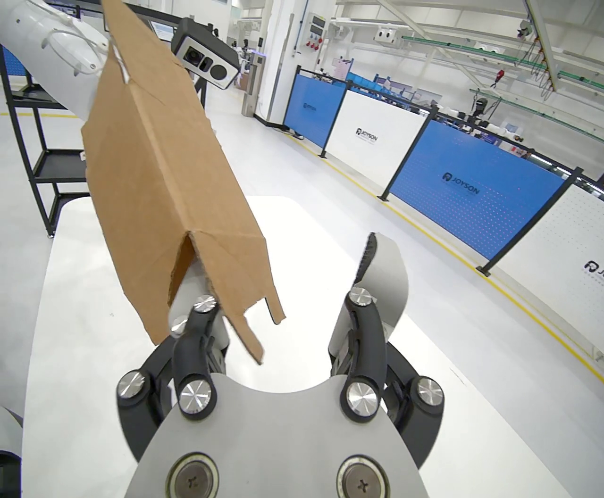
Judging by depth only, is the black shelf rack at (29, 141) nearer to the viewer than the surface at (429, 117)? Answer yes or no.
yes
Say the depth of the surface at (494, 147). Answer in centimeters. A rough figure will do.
approx. 202 centimeters
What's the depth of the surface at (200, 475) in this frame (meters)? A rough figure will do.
approx. 0.05 meters
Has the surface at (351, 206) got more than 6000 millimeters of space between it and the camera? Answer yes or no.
no
